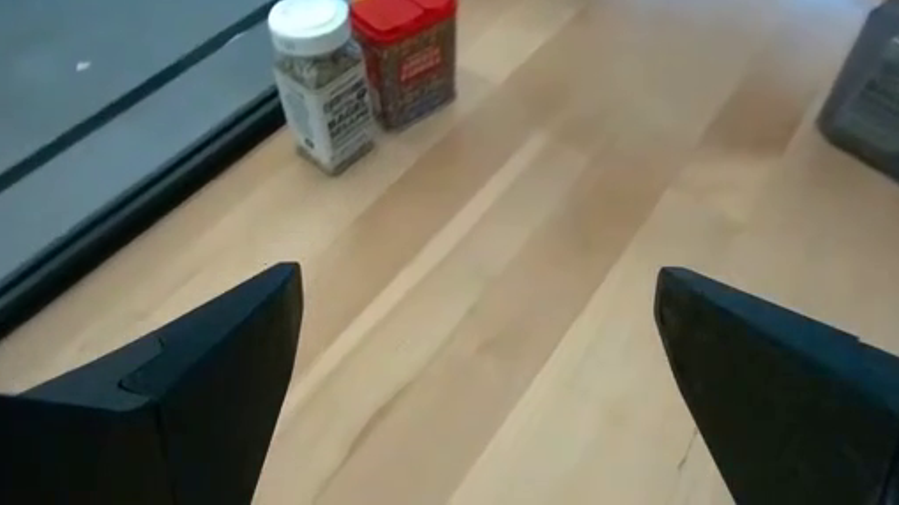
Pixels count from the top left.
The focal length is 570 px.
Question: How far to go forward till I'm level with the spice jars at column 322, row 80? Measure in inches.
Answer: 9.1 inches

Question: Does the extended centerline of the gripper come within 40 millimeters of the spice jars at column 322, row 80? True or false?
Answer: False

